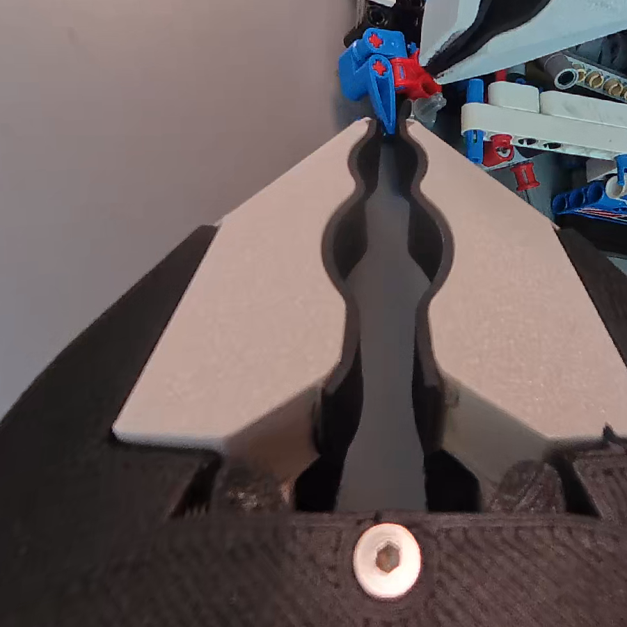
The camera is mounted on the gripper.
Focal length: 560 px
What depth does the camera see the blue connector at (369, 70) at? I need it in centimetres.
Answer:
13.9 centimetres from the camera.
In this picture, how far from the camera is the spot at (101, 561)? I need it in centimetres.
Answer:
It's roughly 6.0 centimetres from the lens.
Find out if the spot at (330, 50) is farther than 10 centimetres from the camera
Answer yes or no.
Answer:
Yes
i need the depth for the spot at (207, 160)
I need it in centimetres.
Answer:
14.6 centimetres.
